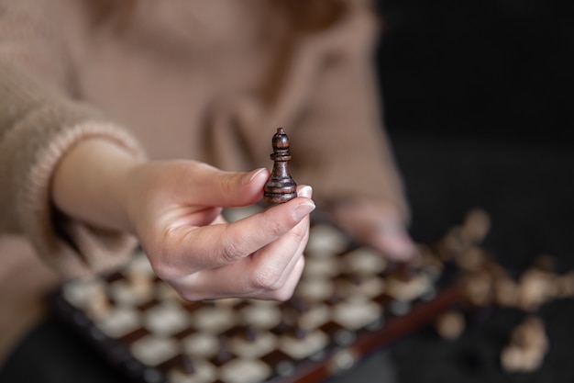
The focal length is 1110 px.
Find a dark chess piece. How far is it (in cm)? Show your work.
Pixel: (280, 172)
Opposite edges: (279, 203), (281, 128)
Size in pixels = sqrt((281 - 279)^2 + (203 - 128)^2) = 75 px
Real size: about 4.5 cm
Distance = focal length * real size / size in pixels = 1110 * 4.5 / 75 = 66.6 cm
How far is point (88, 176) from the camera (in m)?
0.815
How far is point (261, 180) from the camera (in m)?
0.679
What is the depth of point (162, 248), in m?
0.708
